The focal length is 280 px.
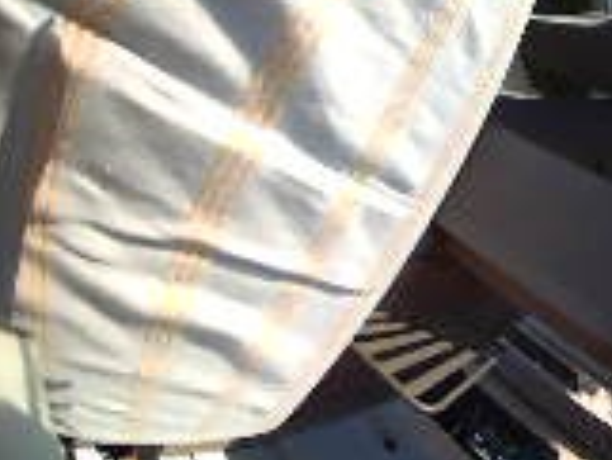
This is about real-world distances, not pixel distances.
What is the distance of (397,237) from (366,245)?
27mm

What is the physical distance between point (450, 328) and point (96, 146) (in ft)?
11.745

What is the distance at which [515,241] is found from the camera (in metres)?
1.248

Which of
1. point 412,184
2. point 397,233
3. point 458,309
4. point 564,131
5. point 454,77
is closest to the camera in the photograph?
point 454,77

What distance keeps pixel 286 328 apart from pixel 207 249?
0.087 meters

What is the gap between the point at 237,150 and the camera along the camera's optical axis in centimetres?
10.4

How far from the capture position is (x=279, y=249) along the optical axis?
143 mm

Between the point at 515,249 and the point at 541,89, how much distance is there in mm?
1122

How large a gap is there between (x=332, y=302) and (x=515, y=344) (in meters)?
7.715

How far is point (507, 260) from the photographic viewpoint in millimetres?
1276

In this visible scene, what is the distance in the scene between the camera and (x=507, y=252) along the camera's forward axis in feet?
4.189

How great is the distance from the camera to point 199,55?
0.077 m

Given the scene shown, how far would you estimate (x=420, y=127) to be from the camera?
0.140 meters

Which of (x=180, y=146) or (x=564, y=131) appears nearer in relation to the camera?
(x=180, y=146)

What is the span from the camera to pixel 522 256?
121.5cm

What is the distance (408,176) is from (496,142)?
158.4 cm

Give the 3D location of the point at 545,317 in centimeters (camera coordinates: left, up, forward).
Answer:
(-113.7, -54.9, 117.6)

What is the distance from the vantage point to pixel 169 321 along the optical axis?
141mm

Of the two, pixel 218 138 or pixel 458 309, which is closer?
pixel 218 138

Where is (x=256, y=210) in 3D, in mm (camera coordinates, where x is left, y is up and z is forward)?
(21, 7, 124)

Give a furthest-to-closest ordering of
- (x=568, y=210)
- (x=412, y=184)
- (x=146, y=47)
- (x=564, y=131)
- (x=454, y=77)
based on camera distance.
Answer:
(x=568, y=210), (x=564, y=131), (x=412, y=184), (x=454, y=77), (x=146, y=47)

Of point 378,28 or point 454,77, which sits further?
point 454,77

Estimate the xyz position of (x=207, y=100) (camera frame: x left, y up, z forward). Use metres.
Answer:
(0.034, 0.040, 0.088)
